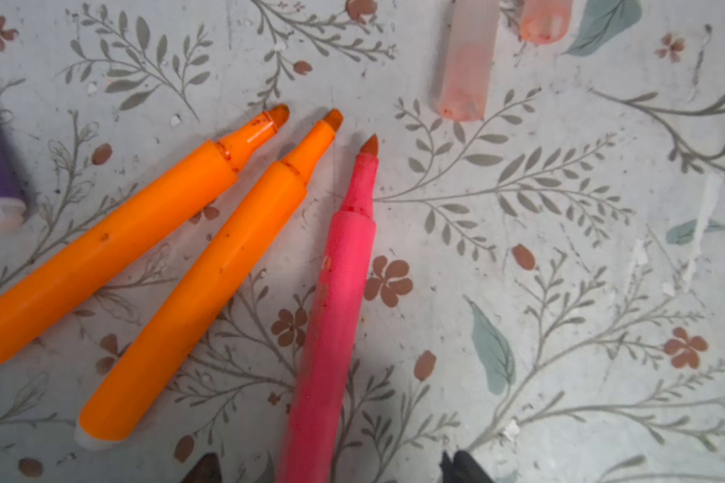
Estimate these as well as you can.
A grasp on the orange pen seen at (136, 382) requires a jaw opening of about 0.6 in.
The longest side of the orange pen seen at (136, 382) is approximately 4.8 in.
